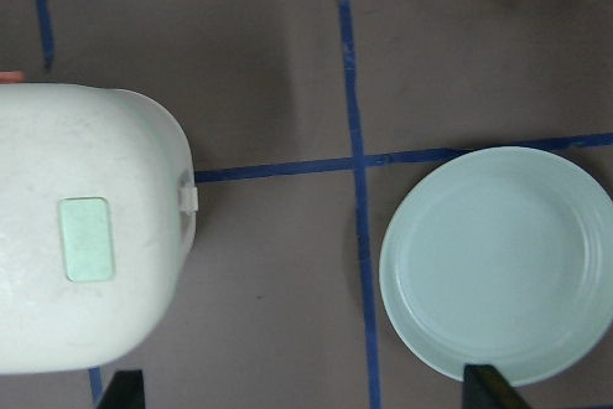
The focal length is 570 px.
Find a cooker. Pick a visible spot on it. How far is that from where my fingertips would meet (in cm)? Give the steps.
Where the fingertips would meet: at (301, 387), depth ≈ 16.0 cm
Cooker: at (21, 227), depth ≈ 30.0 cm
Ahead = object depth - fingertip depth = 30.0 - 16.0 = 14.0 cm
Right of the fingertips ≈ -13.7 cm
Down from the fingertips ≈ -3.1 cm
Distance = sqrt(ahead^2 + right^2 + down^2) = sqrt(14.0^2 + (-13.7)^2 + (-3.1)^2) = 19.8 cm
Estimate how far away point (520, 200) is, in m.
0.469
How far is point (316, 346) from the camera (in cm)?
50.2
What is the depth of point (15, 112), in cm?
29.6
